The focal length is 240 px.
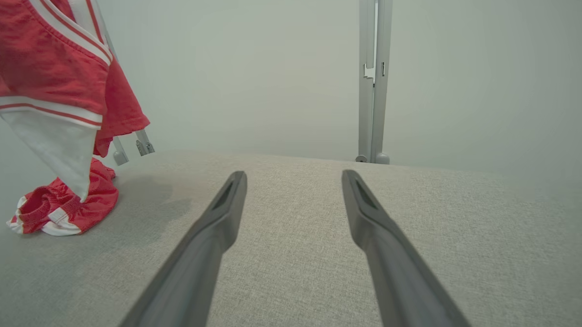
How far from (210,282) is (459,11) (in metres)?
0.699

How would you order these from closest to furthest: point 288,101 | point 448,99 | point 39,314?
point 39,314 < point 448,99 < point 288,101

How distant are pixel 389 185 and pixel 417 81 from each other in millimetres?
384

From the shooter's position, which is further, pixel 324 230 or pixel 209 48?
pixel 209 48

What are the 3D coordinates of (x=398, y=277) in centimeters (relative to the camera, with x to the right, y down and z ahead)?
(2.8, 3.0, 6.4)

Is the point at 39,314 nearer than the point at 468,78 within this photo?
Yes

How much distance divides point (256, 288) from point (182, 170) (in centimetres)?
33.6

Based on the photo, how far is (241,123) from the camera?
0.866 m

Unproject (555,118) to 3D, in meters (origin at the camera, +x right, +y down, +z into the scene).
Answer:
(0.602, -0.101, 0.528)

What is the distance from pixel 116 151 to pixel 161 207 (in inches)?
33.71

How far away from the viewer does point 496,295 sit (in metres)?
0.200

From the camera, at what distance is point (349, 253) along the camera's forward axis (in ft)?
0.836

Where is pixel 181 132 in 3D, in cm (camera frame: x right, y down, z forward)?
(-46.5, -13.1, 100.8)

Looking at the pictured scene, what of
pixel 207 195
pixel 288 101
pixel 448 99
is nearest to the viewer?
pixel 207 195

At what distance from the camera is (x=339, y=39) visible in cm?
62.2

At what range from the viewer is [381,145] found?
2.362 feet

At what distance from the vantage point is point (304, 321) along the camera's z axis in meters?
0.201

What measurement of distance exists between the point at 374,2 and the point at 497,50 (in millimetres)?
294

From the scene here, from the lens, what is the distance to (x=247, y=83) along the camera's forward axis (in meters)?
0.782

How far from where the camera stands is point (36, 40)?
0.194m

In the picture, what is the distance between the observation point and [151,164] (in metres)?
0.549

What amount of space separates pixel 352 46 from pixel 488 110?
14.36 inches
